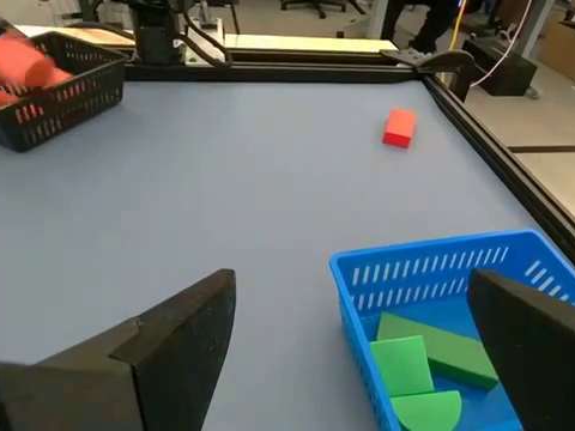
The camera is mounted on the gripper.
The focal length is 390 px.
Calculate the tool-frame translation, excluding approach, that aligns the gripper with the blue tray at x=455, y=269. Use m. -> Move the gripper 0.085 metres to the right and 0.070 metres down.
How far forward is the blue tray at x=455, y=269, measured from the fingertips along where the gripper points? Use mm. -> Roughly 138 millimetres.
